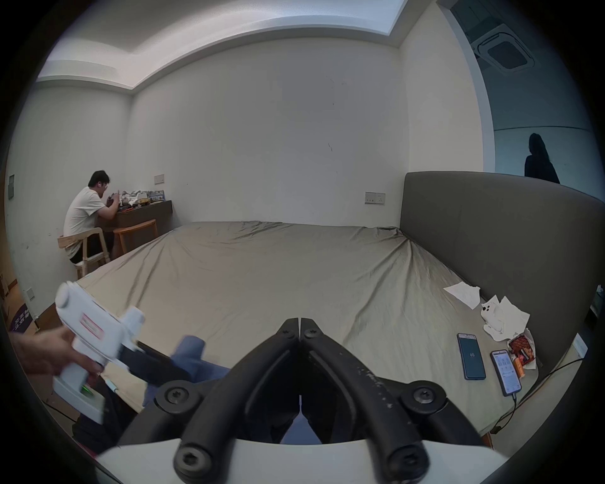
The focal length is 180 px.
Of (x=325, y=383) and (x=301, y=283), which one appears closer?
(x=325, y=383)

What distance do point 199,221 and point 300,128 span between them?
1278 mm

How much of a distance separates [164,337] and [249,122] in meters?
1.571

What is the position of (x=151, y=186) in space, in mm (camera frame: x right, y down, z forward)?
(-1737, -645, 1502)

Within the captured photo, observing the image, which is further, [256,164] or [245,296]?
[256,164]

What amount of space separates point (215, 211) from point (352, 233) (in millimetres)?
1239

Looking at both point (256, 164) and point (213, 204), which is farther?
point (213, 204)

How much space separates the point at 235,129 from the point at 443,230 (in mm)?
1712

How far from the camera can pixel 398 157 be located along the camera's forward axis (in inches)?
49.16

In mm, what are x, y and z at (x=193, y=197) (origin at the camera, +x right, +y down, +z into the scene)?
(-1067, -446, 1511)

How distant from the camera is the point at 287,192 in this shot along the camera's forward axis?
143.7 cm

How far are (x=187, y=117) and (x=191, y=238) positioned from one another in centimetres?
127.3

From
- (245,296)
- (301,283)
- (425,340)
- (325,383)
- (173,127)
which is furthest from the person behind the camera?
(173,127)

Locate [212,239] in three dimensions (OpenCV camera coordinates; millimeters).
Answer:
(-604, -22, 1097)

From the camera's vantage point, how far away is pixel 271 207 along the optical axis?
1488mm

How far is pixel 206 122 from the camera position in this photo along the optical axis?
125.9 cm

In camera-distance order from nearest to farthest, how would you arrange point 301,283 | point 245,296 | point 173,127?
point 245,296
point 301,283
point 173,127

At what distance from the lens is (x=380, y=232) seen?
1.309m

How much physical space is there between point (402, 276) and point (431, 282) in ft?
0.452

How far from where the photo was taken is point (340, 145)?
4.173 feet

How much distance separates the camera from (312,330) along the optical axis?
88mm

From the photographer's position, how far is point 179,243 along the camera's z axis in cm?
100.7

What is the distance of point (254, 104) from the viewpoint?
119.7 cm
